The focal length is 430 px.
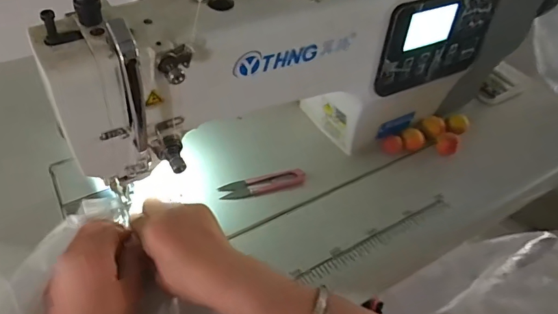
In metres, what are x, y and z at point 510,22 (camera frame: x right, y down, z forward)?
(0.292, -0.174, 0.578)

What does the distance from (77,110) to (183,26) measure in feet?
0.331

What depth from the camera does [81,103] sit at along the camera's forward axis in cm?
29.5

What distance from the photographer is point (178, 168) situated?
0.360 metres

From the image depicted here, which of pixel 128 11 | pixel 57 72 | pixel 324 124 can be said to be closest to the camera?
pixel 57 72

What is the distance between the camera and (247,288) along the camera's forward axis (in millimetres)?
365

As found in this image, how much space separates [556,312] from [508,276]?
8.3cm

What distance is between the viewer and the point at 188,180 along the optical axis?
50.0 cm

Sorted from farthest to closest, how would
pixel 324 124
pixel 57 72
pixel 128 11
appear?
pixel 324 124 → pixel 128 11 → pixel 57 72

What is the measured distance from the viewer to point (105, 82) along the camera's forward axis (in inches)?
11.40

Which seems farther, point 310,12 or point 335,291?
point 335,291

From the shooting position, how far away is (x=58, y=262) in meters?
0.341

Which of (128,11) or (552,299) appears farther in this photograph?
(552,299)

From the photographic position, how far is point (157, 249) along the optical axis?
373 mm

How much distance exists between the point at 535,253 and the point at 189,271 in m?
0.784

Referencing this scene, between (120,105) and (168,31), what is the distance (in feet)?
0.221

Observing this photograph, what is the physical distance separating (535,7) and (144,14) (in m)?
0.478

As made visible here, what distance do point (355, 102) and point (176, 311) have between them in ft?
0.903

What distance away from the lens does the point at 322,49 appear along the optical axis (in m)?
0.388

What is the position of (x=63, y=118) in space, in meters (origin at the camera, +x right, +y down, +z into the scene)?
(-0.158, -0.027, 0.296)

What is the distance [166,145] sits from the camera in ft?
1.193

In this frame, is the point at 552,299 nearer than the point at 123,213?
No

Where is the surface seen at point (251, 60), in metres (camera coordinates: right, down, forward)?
(-0.024, -0.081, 0.356)
